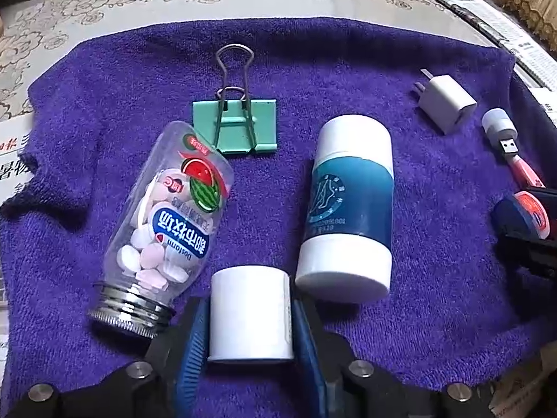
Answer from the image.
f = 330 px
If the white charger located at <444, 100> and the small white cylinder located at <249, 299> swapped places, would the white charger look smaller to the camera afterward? no
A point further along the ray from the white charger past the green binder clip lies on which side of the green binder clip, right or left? left
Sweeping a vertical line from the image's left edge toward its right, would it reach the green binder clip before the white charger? yes
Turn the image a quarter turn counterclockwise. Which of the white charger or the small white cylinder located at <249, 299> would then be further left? the white charger
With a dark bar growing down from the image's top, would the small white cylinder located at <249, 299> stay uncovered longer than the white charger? yes
